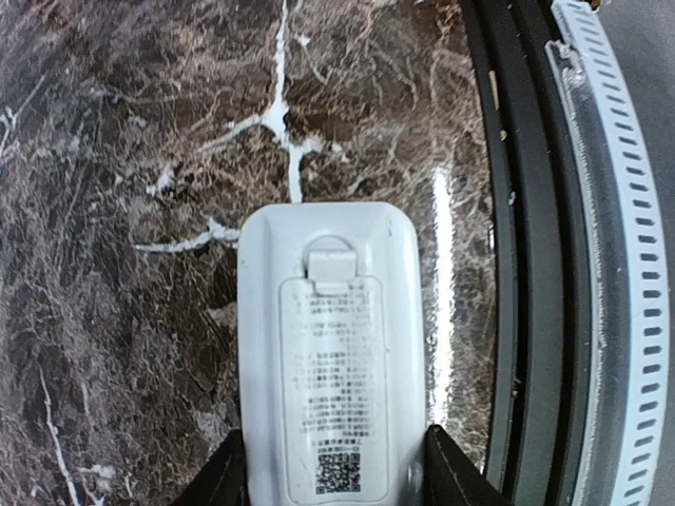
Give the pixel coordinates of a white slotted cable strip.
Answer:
[633,274]

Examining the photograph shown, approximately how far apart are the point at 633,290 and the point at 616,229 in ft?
0.12

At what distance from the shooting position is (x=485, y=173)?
170 millimetres

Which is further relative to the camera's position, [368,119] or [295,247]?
[368,119]

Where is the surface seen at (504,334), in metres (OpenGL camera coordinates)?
(0.083, -0.038, -0.154)

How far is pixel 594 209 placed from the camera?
6.39 inches

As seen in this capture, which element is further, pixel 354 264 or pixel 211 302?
pixel 211 302

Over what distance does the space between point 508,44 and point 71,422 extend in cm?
34.7

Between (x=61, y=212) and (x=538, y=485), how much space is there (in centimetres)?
30.4

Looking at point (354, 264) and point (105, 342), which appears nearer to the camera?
point (354, 264)

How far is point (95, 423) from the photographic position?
0.15m

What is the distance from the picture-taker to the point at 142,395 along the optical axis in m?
0.15

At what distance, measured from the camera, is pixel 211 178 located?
6.83 inches

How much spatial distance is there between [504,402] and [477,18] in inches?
9.14

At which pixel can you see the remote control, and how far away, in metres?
[332, 358], 0.080 metres

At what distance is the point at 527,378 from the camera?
0.491 ft

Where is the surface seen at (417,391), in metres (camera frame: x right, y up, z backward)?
(0.021, -0.033, -0.082)

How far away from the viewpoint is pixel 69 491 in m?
0.14

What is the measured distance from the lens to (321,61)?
0.19m
